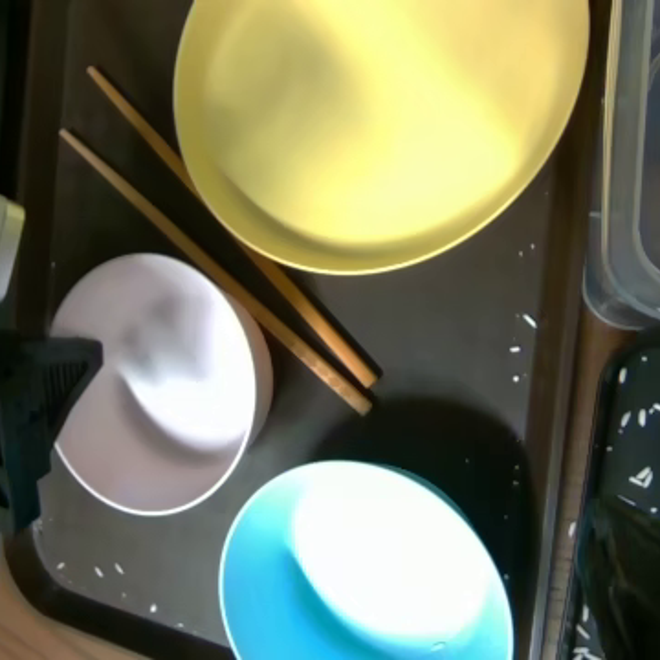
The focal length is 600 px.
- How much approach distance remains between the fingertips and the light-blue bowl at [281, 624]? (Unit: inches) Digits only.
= 4.6
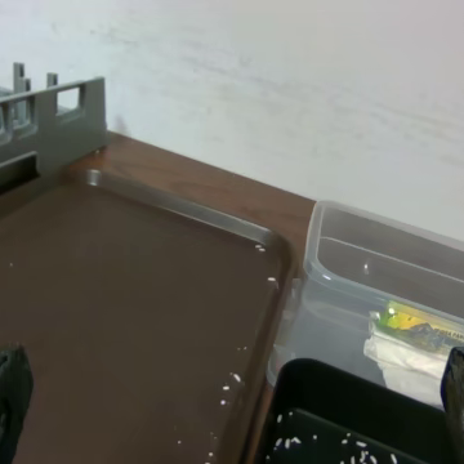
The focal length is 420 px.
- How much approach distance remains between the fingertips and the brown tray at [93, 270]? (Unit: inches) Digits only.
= 10.0
